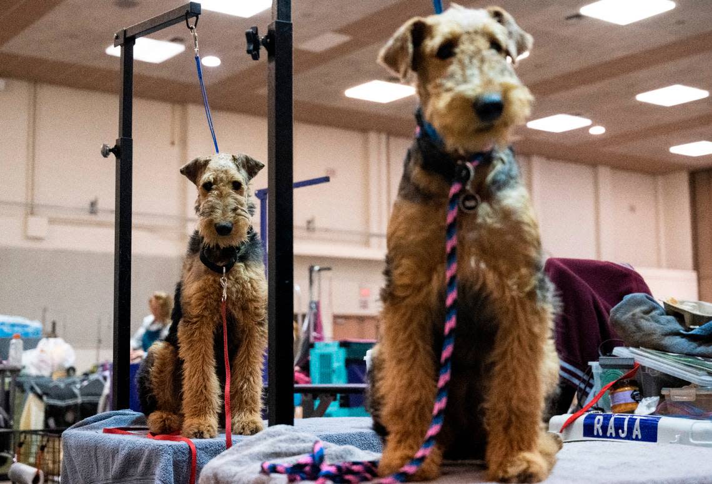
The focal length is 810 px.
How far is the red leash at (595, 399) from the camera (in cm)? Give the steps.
Edge pixels: (559, 429), (639, 365)
Actual span ≈ 32.9 cm
Span in pixels = √((639 − 559)² + (429 − 365)²) = 102 px
Distance from the camera = focal length × actual span ÷ span in pixels = 810 × 32.9 ÷ 102 = 261.3 cm
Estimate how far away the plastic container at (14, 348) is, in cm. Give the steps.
Edge pixels: (17, 333), (14, 366)
Actual span ≈ 27.3 cm
Span in pixels = √((17 − 14)² + (366 − 333)²) = 33 px
Distance from the camera = focal length × actual span ÷ span in pixels = 810 × 27.3 ÷ 33 = 670.1 cm
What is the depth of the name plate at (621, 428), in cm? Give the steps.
Edge pixels: (582, 424), (657, 429)
Actual span ≈ 21.7 cm
Span in pixels = √((657 − 582)² + (429 − 424)²) = 75 px
Distance from the camera = focal length × actual span ÷ span in pixels = 810 × 21.7 ÷ 75 = 234.4 cm
